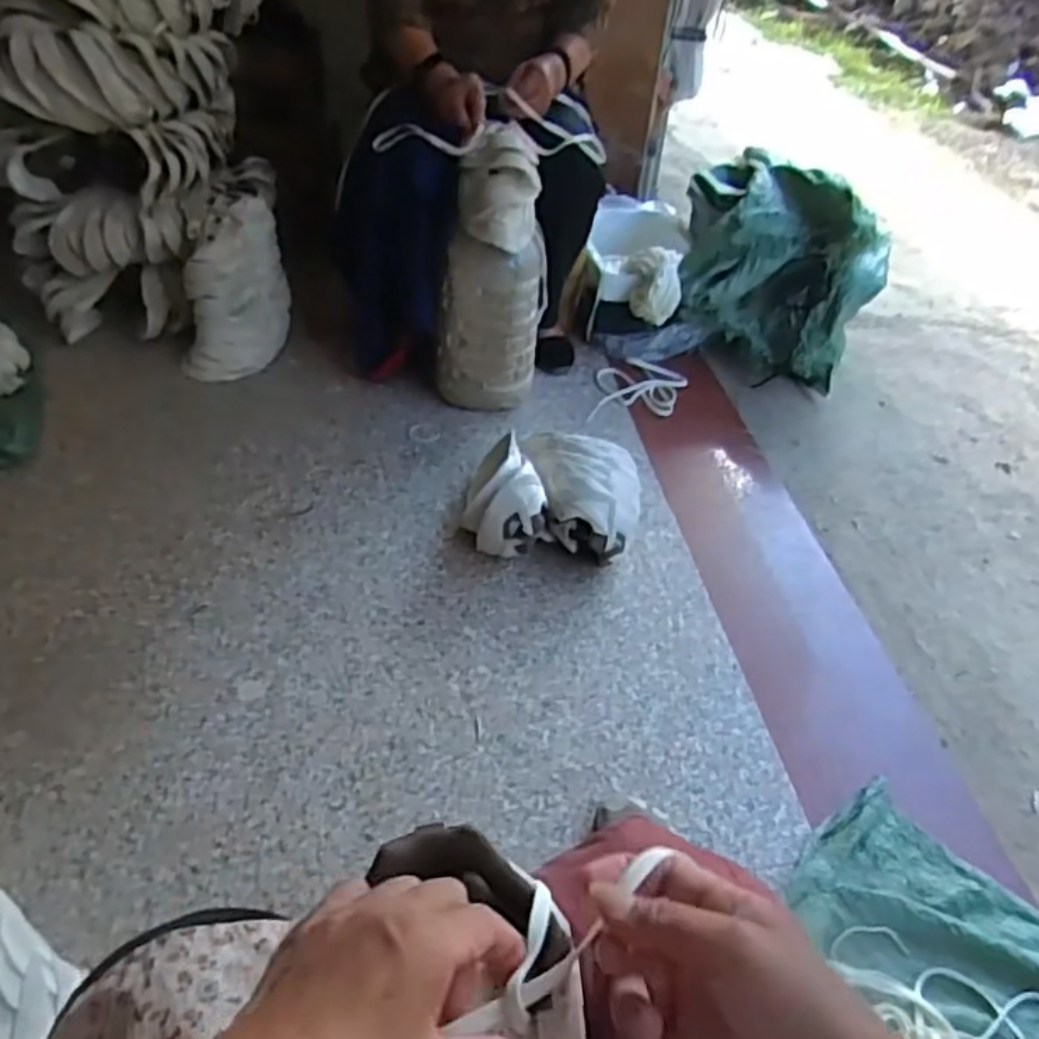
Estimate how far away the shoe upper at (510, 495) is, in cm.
124.6
